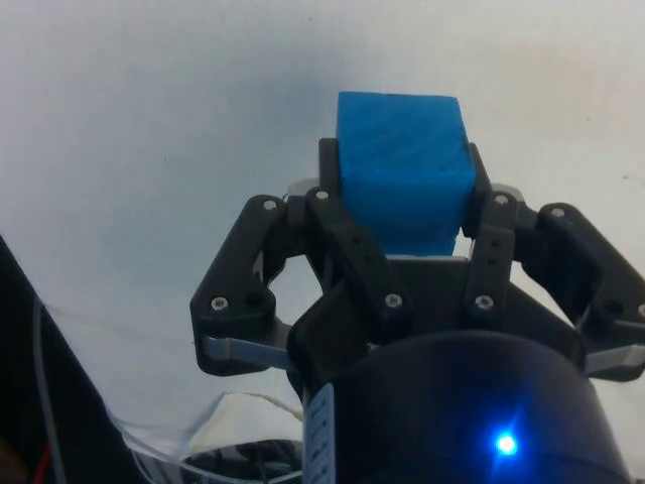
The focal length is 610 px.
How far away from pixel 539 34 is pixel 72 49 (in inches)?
10.36

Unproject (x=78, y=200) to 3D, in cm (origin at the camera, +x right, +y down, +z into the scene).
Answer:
(-17.8, -3.8, 44.4)

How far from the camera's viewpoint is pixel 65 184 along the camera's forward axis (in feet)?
1.421

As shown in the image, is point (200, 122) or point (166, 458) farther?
point (166, 458)

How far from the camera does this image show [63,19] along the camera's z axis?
1.123 feet

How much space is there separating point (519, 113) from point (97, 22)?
25.0 cm

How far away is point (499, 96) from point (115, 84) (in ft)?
0.754

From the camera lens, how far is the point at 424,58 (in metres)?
0.350

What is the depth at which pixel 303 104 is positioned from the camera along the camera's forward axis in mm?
376

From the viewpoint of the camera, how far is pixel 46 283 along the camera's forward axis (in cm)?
51.7

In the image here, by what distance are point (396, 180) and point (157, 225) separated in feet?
1.007

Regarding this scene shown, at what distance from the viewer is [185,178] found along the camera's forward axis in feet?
1.395

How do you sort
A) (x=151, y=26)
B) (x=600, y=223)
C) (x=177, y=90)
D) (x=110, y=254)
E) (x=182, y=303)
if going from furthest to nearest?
1. (x=182, y=303)
2. (x=110, y=254)
3. (x=600, y=223)
4. (x=177, y=90)
5. (x=151, y=26)

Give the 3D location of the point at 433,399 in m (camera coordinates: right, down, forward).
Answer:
(0.019, 0.026, 0.108)

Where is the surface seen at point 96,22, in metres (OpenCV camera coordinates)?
(-0.127, -0.127, 0.343)

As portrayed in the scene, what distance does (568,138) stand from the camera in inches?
15.24

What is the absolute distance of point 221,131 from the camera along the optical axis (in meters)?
0.394

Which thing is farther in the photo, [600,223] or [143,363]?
[143,363]

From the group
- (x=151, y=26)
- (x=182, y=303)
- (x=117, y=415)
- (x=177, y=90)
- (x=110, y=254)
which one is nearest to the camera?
(x=151, y=26)

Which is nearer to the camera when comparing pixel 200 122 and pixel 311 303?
pixel 200 122

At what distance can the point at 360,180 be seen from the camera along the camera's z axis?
0.193 metres

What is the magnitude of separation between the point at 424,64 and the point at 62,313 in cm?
38.5

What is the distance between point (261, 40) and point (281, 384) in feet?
1.242
